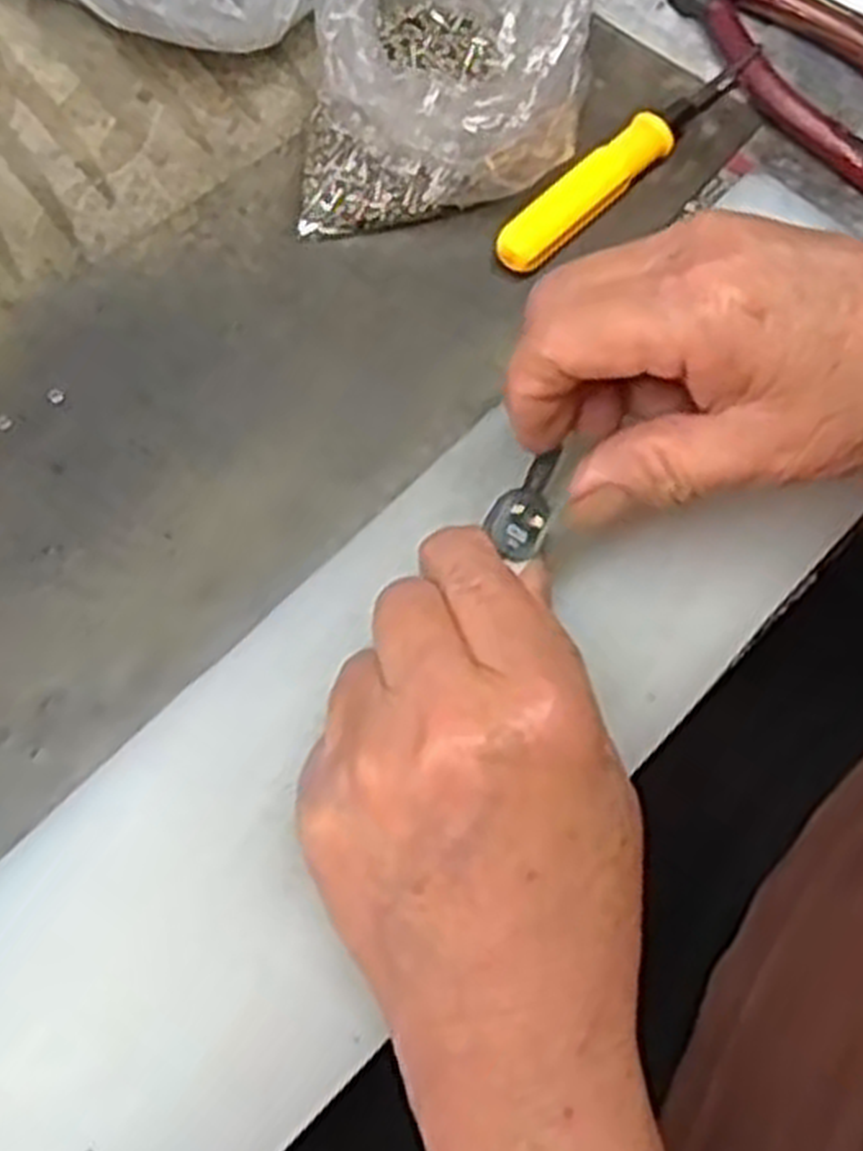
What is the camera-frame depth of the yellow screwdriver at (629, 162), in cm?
37.5
